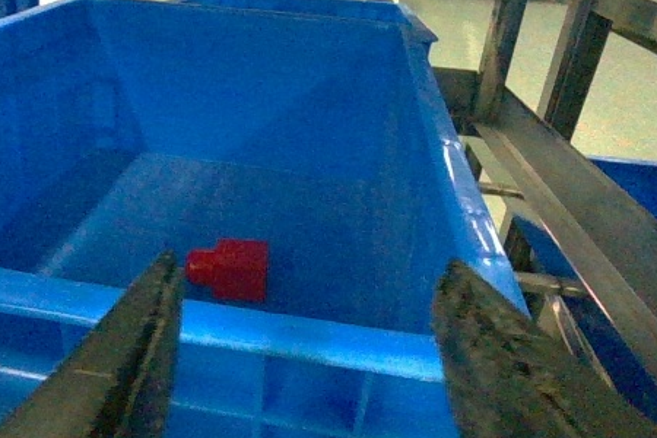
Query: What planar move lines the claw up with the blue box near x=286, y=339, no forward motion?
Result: Left 0.1 centimetres / down 4.7 centimetres.
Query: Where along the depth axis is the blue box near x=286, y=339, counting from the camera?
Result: 14.7 centimetres.
